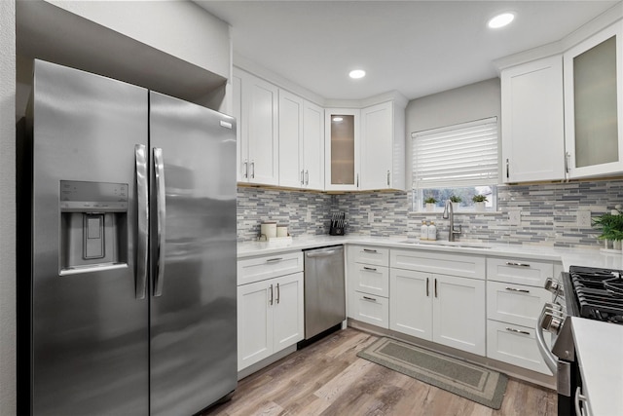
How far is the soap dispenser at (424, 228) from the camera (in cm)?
297.3
